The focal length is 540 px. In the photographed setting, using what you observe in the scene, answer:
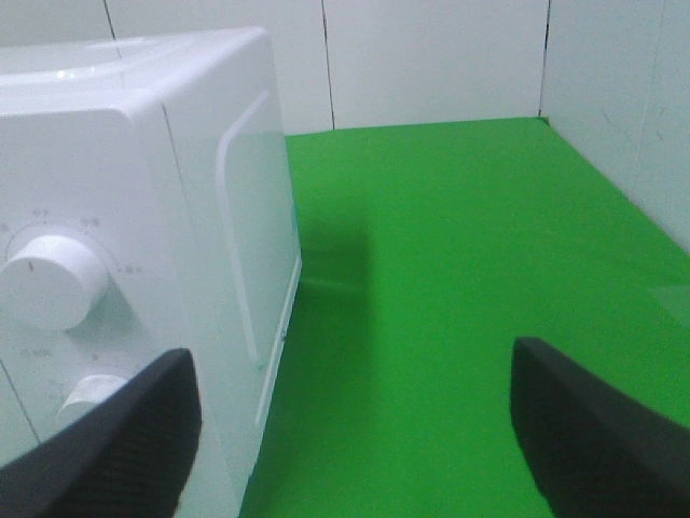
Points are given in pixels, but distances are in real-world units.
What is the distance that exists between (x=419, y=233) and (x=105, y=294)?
426mm

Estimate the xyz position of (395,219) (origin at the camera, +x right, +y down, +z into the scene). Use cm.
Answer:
(6.1, -2.4, 65.5)

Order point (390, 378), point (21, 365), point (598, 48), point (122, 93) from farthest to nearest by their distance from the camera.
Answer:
point (598, 48), point (390, 378), point (21, 365), point (122, 93)

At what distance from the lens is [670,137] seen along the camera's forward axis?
1.832 ft

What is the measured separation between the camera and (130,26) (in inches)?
33.65

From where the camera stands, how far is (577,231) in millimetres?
589

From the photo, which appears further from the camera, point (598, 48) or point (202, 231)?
point (598, 48)

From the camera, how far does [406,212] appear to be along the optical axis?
0.670 meters

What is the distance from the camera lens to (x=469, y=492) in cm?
32.3

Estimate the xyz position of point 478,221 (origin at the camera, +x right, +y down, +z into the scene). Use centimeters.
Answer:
(15.5, -2.0, 63.0)

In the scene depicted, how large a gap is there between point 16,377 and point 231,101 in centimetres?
18.3

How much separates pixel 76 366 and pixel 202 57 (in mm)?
171

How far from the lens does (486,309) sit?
0.479 metres

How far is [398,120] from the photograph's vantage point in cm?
95.4

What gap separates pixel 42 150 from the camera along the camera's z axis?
0.691 feet

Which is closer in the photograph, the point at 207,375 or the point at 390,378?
the point at 207,375

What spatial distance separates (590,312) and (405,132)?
565 mm

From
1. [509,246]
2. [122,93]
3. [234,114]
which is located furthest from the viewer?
[509,246]

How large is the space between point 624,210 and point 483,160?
23.1 cm

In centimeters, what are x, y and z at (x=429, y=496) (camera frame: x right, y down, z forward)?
(5.0, 15.4, 32.5)

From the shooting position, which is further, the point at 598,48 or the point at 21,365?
the point at 598,48

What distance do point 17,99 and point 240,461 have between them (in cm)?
21.2

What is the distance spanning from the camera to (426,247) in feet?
1.929
